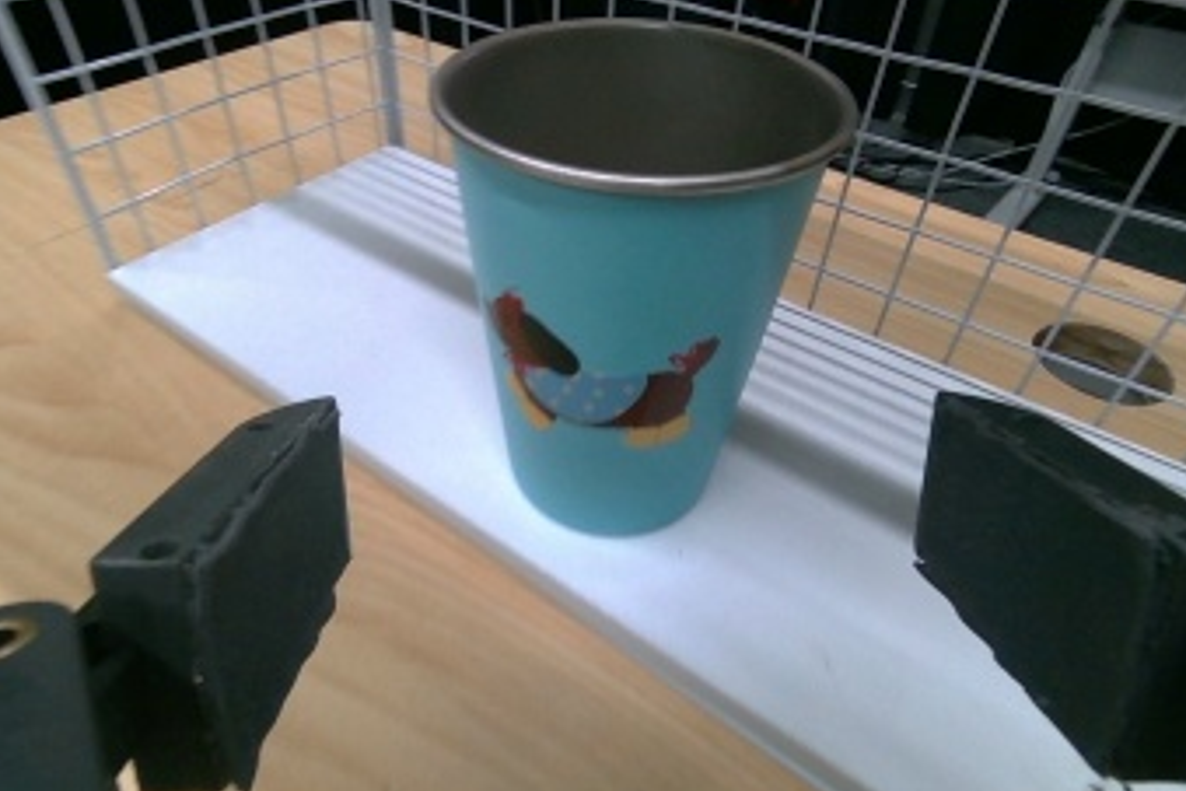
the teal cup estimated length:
11 cm.
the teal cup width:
7 cm.
